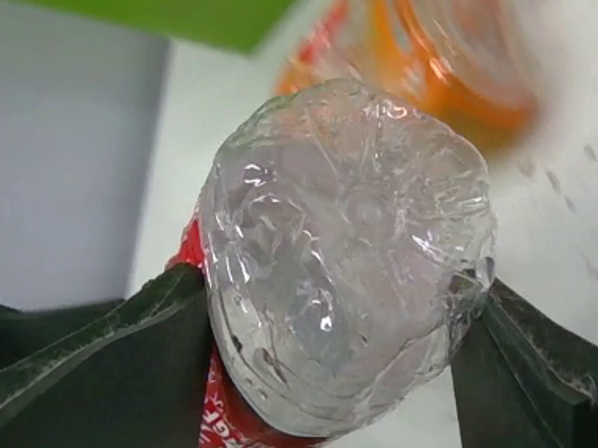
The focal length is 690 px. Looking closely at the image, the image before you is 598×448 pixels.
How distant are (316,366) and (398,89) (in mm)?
195

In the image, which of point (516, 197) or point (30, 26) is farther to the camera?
point (30, 26)

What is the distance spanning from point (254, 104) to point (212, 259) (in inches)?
17.05

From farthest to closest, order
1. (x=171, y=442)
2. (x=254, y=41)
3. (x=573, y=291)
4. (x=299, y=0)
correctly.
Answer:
(x=254, y=41) → (x=299, y=0) → (x=573, y=291) → (x=171, y=442)

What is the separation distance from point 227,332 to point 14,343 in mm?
262

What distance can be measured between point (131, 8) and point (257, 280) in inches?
16.44

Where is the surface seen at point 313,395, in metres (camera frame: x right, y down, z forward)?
(0.003, 0.030, 0.122)

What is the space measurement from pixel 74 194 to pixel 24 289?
10.8cm

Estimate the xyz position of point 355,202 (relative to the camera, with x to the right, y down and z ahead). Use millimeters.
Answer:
(10, -4, 124)

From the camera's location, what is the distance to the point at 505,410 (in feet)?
0.325

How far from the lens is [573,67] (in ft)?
0.953

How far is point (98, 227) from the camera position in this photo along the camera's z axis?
0.749 meters

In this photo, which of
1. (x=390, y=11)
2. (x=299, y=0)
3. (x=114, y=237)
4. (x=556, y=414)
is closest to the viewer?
(x=556, y=414)

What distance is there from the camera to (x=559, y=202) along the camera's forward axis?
288 millimetres

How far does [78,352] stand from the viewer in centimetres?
9.6

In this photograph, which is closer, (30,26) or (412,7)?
(412,7)

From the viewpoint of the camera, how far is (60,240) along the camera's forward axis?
2.394 ft

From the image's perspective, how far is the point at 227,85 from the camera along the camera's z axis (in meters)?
0.599

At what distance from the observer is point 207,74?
2.096 feet

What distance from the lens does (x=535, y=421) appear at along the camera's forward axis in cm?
8.3

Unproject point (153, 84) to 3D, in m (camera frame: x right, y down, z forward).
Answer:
(-0.159, -0.155, 0.765)

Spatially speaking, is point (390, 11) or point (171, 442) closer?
point (171, 442)

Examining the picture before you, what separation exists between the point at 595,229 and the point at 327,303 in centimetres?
19.2
